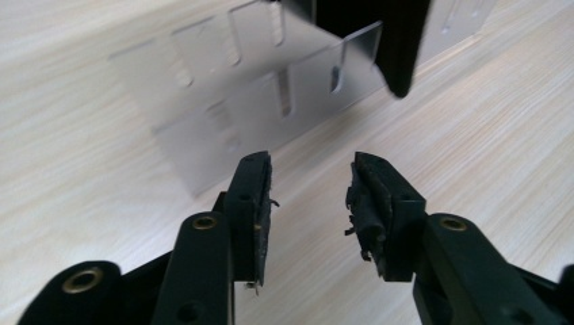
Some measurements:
depth of point (x=125, y=205) ... 19.0 centimetres.
depth at point (x=230, y=18) ... 18.6 centimetres.
point (x=98, y=168) camera distance ... 20.5 centimetres.
point (x=542, y=282)/point (x=502, y=61) closer to camera ... Point (x=542, y=282).
point (x=25, y=137) z-depth ... 22.0 centimetres.
camera depth of point (x=394, y=232) ... 7.7 centimetres.
estimated 3D distance, point (x=125, y=205) to point (x=394, y=232) ... 17.5 centimetres.
